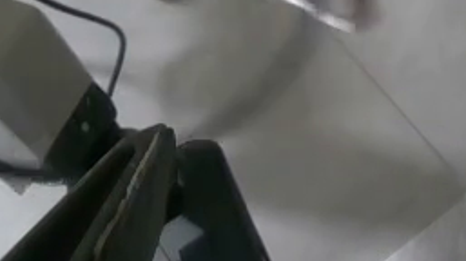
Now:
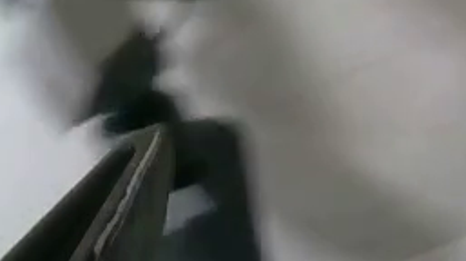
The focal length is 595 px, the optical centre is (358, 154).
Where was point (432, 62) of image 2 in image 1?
[396, 14]
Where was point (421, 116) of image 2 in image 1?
[404, 71]
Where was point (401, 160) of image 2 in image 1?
[399, 119]
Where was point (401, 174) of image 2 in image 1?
[404, 133]
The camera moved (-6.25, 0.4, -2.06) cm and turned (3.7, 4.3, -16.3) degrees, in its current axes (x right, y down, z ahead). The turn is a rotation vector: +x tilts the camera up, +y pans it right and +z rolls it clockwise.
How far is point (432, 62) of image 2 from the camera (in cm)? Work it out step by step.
In image 1: (396, 14)
Lens distortion: small
With the camera's turn undone = (396, 14) rotated by (-3.7, -4.3, 16.3) degrees = (383, 64)
Shift in x = 383 - 432 = -49 px
Pixels from centre = 383 - 358 = 25 px
Depth = (focal length · move right - pixels from centre · move ahead) / shift = (595 · (-6.25) - 25 · (-2.06)) / (-49) = (-3718.75 - (-51.5)) / (-49) = -3667.25 / (-49) = 74.8 cm
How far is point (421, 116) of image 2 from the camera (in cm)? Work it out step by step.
In image 1: (404, 71)
Lens distortion: small
With the camera's turn undone = (404, 71) rotated by (-3.7, -4.3, 16.3) degrees = (375, 119)
Shift in x = 375 - 421 = -46 px
Pixels from centre = 375 - 358 = 17 px
Depth = (focal length · move right - pixels from centre · move ahead) / shift = (595 · (-6.25) - 17 · (-2.06)) / (-46) = (-3718.75 - (-35.02)) / (-46) = -3683.73 / (-46) = 80.1 cm
